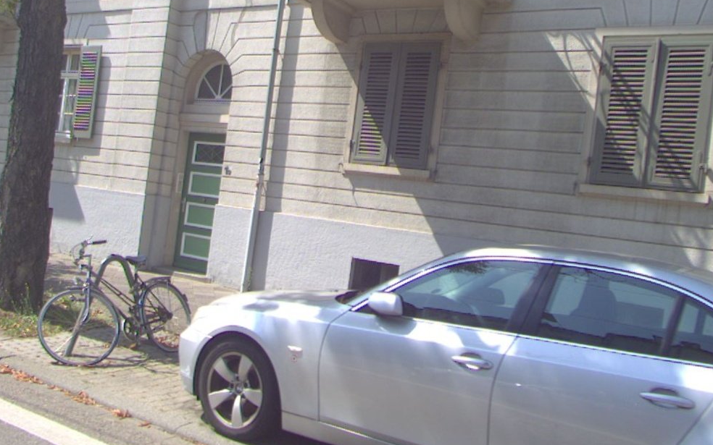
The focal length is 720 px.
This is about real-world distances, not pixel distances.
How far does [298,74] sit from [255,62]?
2.91 feet

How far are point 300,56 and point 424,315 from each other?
7401mm

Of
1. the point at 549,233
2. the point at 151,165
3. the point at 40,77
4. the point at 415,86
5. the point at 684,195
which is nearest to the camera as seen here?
the point at 40,77

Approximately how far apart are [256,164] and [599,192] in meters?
5.20

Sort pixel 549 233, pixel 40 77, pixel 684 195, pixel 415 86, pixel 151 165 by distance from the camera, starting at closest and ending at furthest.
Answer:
pixel 40 77
pixel 684 195
pixel 549 233
pixel 415 86
pixel 151 165

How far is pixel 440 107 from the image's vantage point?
31.5 ft

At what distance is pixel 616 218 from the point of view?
8.44 m

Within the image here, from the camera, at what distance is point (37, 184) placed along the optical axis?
276 inches

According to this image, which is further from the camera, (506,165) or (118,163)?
(118,163)

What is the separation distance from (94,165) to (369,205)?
564 cm

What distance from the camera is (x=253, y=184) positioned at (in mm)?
11157

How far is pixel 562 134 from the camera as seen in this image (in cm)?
879

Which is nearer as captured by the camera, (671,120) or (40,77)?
(40,77)

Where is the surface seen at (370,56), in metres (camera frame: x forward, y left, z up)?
(10.20, -0.20, 2.29)

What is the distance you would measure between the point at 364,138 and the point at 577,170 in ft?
9.82

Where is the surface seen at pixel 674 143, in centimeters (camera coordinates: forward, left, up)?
(816, -354, 85)

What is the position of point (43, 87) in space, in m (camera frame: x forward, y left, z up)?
(6.93, 3.10, 1.28)

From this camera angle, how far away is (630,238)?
8.37 metres

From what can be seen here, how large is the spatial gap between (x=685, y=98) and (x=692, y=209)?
1.21m

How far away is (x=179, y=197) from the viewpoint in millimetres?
12395

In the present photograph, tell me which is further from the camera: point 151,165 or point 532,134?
point 151,165

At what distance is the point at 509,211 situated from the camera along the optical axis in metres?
9.08

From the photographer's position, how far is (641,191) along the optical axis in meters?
8.26
